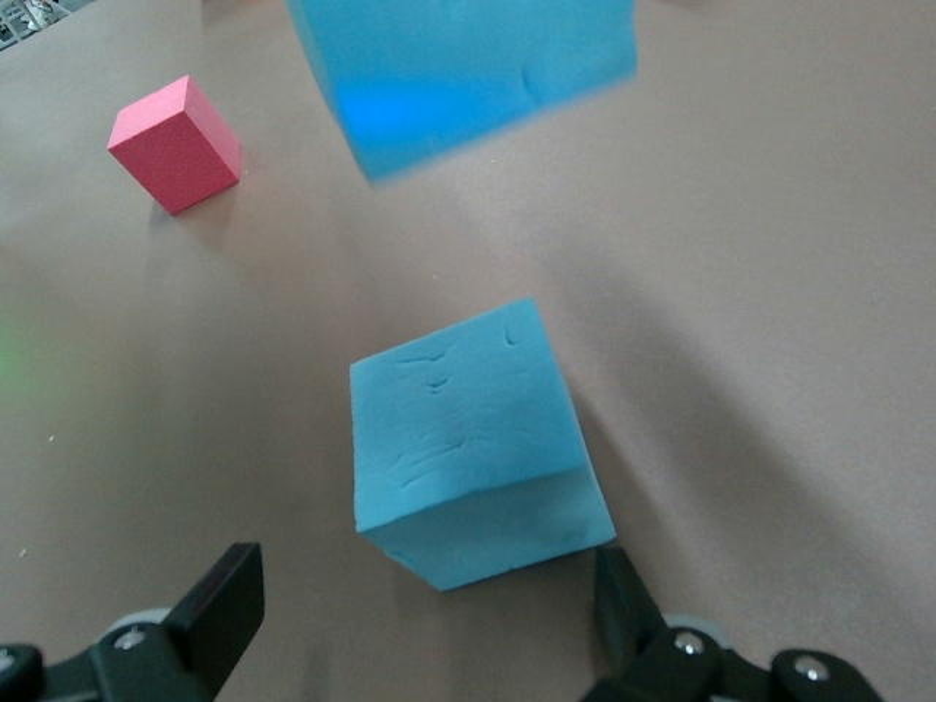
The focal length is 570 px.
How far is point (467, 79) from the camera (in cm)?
13.4
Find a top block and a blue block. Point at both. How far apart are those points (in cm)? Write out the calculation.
Top block: at (173, 142), depth ≈ 38.8 cm
Blue block: at (476, 486), depth ≈ 14.8 cm
Offset in the image plane ≈ 27.5 cm
Depth offset = 38.8 − 14.8 = 24.0 cm
Total distance = √(offset in the image plane² + depth offset²) = √(27.5² + 24.0²) = 36.5 cm
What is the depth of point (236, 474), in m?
0.255
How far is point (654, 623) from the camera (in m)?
0.113
